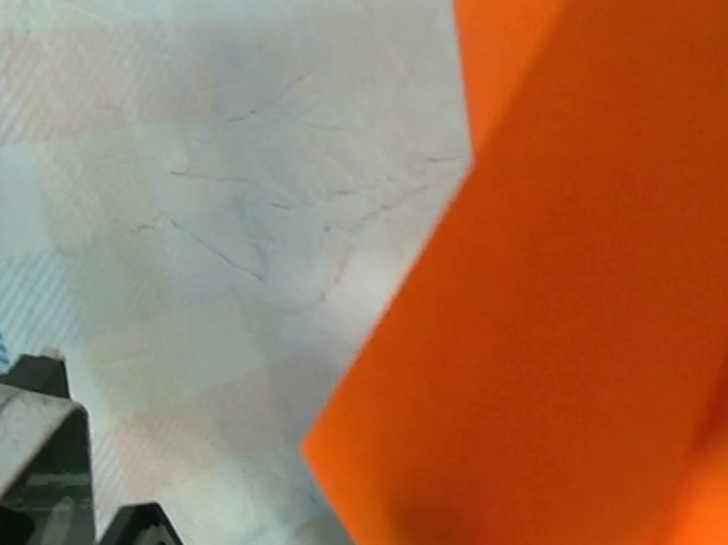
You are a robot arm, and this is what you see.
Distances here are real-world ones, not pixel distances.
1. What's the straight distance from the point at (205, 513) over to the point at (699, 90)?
10 inches
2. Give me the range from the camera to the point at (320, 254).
7 inches
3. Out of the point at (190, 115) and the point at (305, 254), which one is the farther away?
the point at (190, 115)
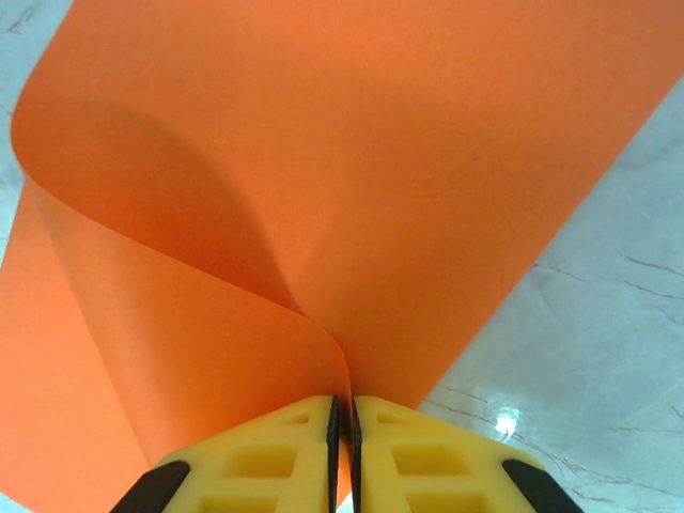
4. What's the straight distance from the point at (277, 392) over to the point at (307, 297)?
1 inch
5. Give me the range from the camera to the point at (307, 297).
3 inches
